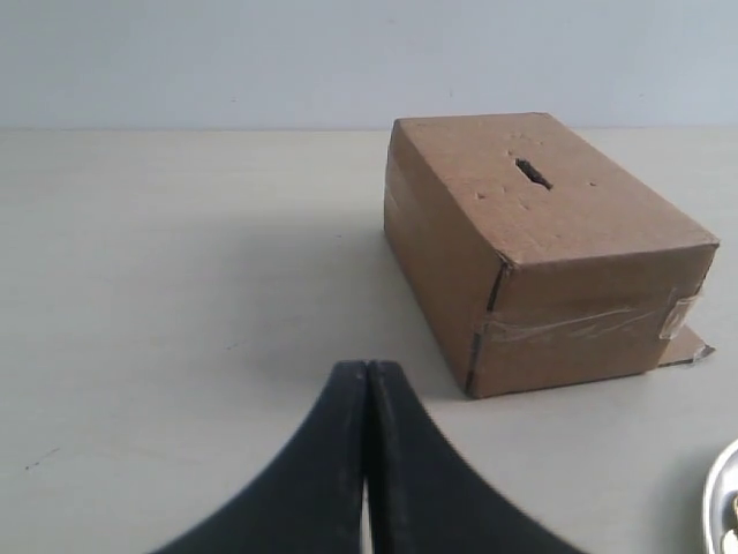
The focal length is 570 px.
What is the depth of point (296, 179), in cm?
56.5
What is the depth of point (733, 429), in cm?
34.0
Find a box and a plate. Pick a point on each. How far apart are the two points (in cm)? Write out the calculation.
Box: pixel (541, 247), depth ≈ 29.4 cm
Plate: pixel (722, 508), depth ≈ 28.7 cm
Offset in the image plane ≈ 15.8 cm
Depth offset = 29.4 - 28.7 = 0.7 cm
Distance = √(offset in the image plane² + depth offset²) = √(15.8² + 0.7²) = 15.8 cm
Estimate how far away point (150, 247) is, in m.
0.452
